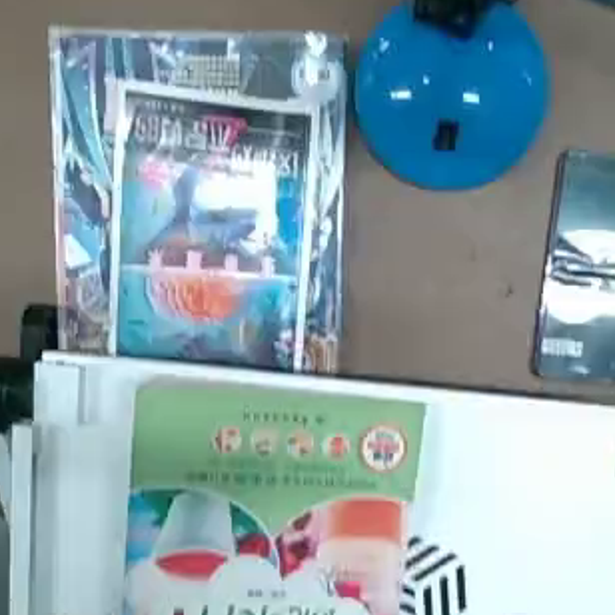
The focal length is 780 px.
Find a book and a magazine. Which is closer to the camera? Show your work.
Book: at (270, 498), depth ≈ 45.9 cm
Magazine: at (212, 168), depth ≈ 54.5 cm
Depths: 45.9 < 54.5
Closer to the camera: book
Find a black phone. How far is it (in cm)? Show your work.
Pixel: (608, 194)
Endpoints: (582, 377), (612, 154)
Size in the image = √((612 − 582)² + (377 − 154)²) = 225 px
Actual size ≈ 16.4 cm
Distance = focal length × actual size / size in the image = 780 × 16.4 / 225 = 56.9 cm
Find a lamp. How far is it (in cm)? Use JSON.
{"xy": [452, 74], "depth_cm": 54.9}
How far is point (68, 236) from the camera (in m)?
0.57
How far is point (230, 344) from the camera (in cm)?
57.4
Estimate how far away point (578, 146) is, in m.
0.56
